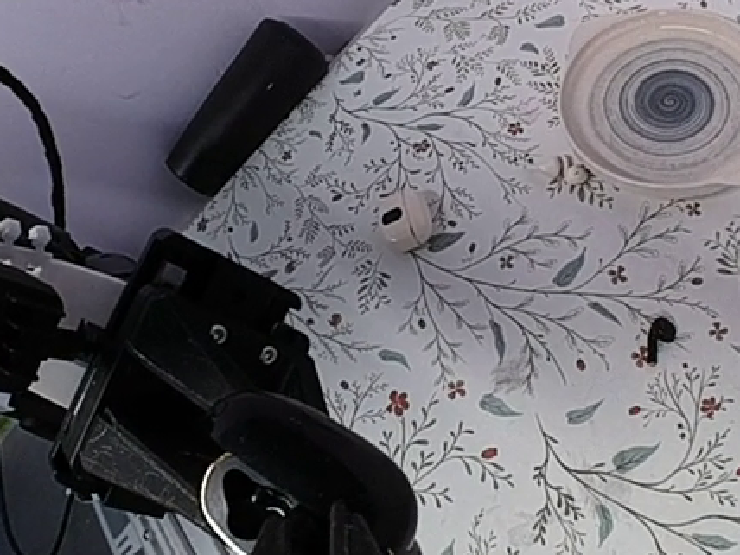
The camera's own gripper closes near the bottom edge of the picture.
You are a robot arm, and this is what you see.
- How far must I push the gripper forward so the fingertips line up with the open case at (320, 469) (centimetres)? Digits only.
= 1.8
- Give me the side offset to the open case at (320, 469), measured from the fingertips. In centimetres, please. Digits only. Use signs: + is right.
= 0.2
